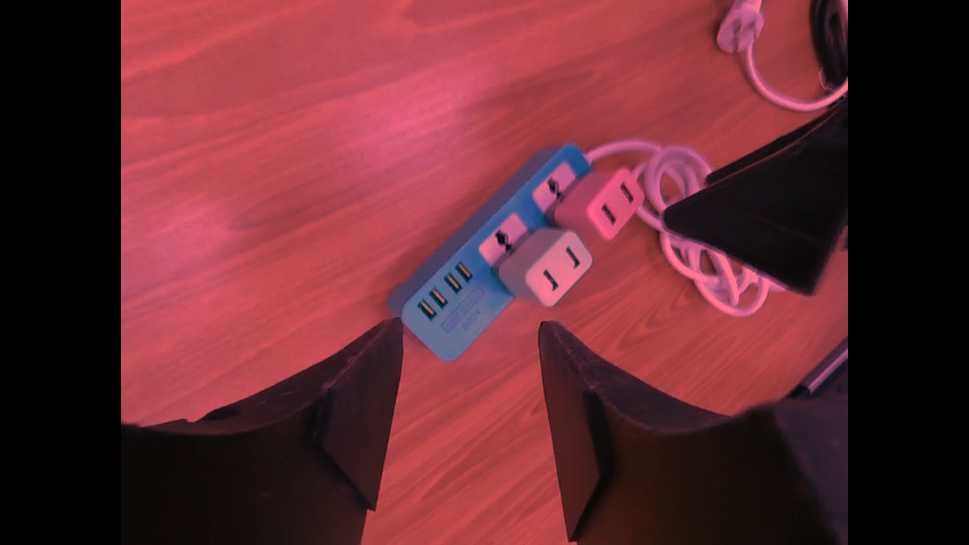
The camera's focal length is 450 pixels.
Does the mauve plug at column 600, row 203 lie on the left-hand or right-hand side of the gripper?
right
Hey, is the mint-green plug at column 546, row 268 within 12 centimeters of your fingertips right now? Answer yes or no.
yes
